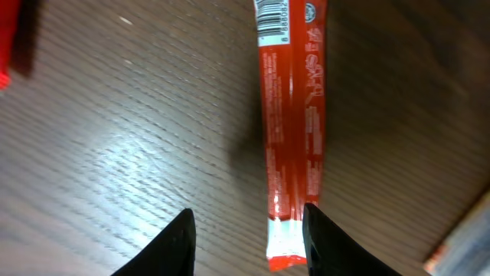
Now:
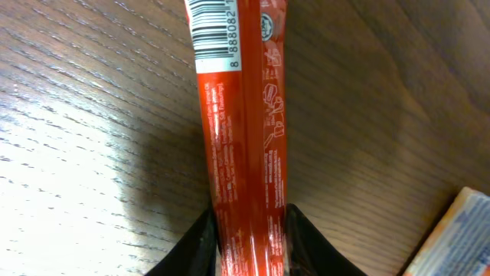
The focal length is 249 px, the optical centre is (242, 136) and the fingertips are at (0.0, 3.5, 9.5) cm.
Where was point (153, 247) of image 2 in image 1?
[218, 177]
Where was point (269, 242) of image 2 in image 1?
[307, 182]
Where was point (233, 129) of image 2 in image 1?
[282, 86]
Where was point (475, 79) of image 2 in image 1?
out of view
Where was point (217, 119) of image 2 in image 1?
[271, 79]
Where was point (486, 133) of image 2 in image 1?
out of view
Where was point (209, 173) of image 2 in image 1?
[263, 120]
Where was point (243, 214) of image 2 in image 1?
[287, 154]
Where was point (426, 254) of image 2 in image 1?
[467, 228]
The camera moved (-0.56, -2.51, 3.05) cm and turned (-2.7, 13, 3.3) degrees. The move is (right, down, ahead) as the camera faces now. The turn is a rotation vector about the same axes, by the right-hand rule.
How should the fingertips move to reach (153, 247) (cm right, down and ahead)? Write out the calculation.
In image 1: (218, 177)
Lens distortion: small
Corrected for the turn = (218, 177) rotated by (2.7, -13, -3.3) degrees = (161, 170)
Disparity in y = 170 − 247 = -77 px
Pixels from centre = 170 − 136 = 34 px
Depth = (focal length × move down − pixels from centre × move ahead) ÷ disparity = (249 × (-2.51) − 34 × 3.05) ÷ (-77) = (-624.99 − 103.7) ÷ (-77) = -728.69 ÷ (-77) = 9.5 cm
Right of the camera = (x − centre x) × depth ÷ focal length = (153 − 242) × 9.5 ÷ 249 = -3.4 cm
Down from the camera = (y − centre y) × depth ÷ focal length = (247 − 136) × 9.5 ÷ 249 = 4.2 cm
Offset = (right, down, depth) − fingertips = (-3.4, 4.2, 9.5) − (0.0, 3.5, 9.5) = (-3.4, 0.7, 0.0) cm
Is that point where the fingertips would close? maybe
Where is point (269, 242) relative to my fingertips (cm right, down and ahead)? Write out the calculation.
In image 1: (307, 182)
Lens distortion: small
Corrected for the turn = (307, 182) rotated by (2.7, -13, -3.3) degrees = (251, 167)
Disparity in y = 167 − 242 = -75 px
Pixels from centre = 167 − 136 = 31 px
Depth = (focal length × move down − pixels from centre × move ahead) ÷ disparity = (249 × (-2.51) − 31 × 3.05) ÷ (-75) = (-624.99 − 94.55) ÷ (-75) = -719.54 ÷ (-75) = 9.6 cm
Right of the camera = (x − centre x) × depth ÷ focal length = (269 − 242) × 9.6 ÷ 249 = 1.0 cm
Down from the camera = (y − centre y) × depth ÷ focal length = (242 − 136) × 9.6 ÷ 249 = 4.1 cm
Offset = (right, down, depth) − fingertips = (1.0, 4.1, 9.6) − (0.0, 3.5, 9.5) = (1.0, 0.6, 0.1) cm
Is that point where the fingertips would close? yes
